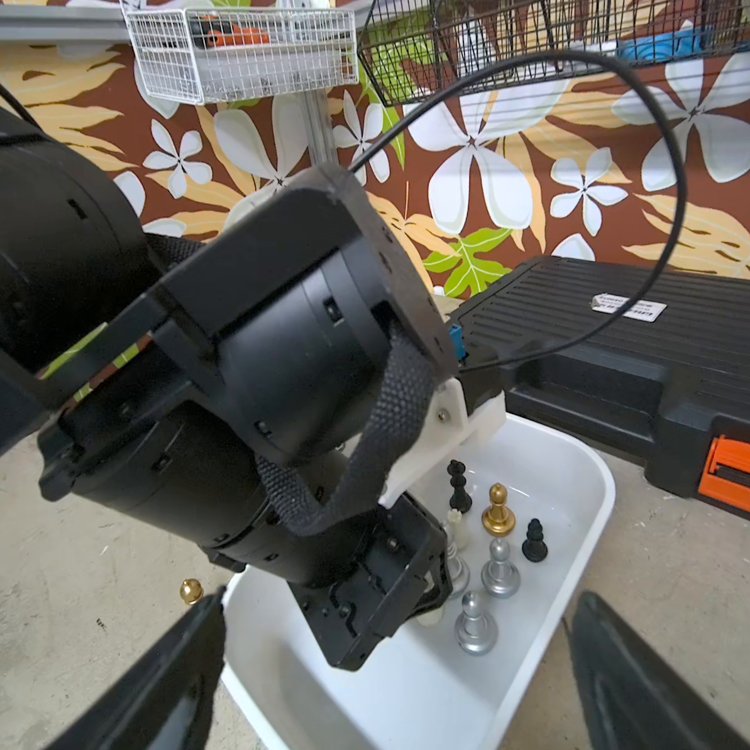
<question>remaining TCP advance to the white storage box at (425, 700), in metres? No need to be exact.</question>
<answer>0.08 metres.</answer>
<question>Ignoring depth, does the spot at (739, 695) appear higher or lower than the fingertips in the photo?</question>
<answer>Lower.</answer>
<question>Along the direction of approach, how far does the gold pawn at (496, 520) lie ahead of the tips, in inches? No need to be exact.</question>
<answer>7 inches.</answer>
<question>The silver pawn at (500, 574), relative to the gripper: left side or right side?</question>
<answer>Right.</answer>
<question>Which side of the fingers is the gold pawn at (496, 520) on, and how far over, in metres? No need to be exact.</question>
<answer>0.07 metres right.</answer>
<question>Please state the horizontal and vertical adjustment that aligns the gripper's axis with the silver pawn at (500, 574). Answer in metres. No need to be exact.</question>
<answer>0.07 metres right, then 0.15 metres down.</answer>
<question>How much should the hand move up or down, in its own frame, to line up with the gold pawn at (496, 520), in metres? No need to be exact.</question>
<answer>0.15 metres down.</answer>
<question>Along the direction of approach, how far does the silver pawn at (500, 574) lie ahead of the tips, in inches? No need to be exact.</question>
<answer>5 inches.</answer>
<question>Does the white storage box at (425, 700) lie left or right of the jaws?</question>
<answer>Right.</answer>
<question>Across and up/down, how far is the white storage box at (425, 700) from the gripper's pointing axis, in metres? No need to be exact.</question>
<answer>0.02 metres right, then 0.18 metres down.</answer>
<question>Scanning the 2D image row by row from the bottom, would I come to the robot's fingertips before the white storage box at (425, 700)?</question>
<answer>No.</answer>
